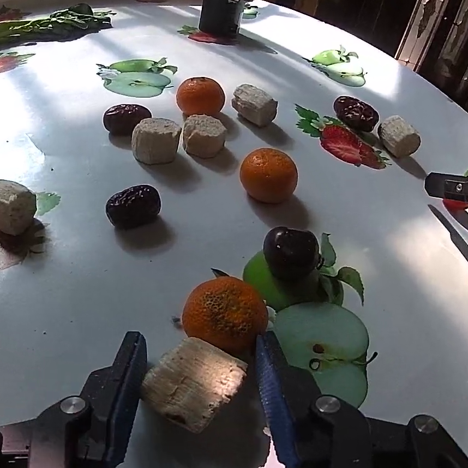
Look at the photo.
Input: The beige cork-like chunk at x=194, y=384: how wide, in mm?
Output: 26 millimetres.
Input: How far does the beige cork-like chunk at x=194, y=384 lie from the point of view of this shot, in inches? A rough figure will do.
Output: 4 inches.
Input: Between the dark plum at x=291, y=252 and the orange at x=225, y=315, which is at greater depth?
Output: The dark plum.
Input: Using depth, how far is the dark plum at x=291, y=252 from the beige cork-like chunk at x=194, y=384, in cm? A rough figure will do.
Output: 7 centimetres.
